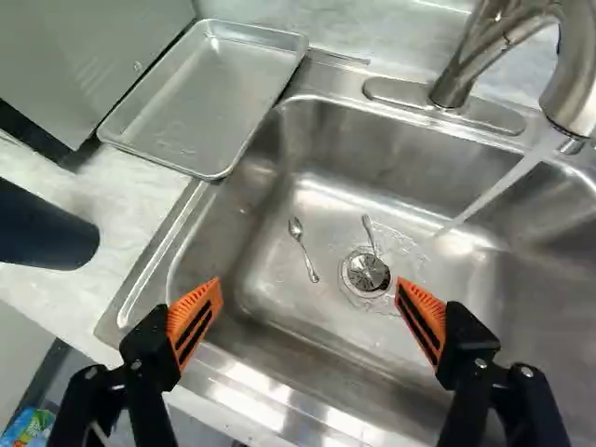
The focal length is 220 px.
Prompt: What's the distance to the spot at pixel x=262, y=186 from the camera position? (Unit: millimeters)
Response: Looks like 416 millimeters.

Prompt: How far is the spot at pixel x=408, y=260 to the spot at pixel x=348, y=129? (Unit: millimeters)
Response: Approximately 296 millimeters.

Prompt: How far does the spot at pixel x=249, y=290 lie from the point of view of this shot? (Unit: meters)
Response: Estimated at 0.465 meters.

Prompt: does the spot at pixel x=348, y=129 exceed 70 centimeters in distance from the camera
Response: No

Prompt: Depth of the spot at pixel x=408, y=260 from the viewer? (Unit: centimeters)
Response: Approximately 48.2 centimeters.

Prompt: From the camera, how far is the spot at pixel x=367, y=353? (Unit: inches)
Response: That's 16.8 inches.

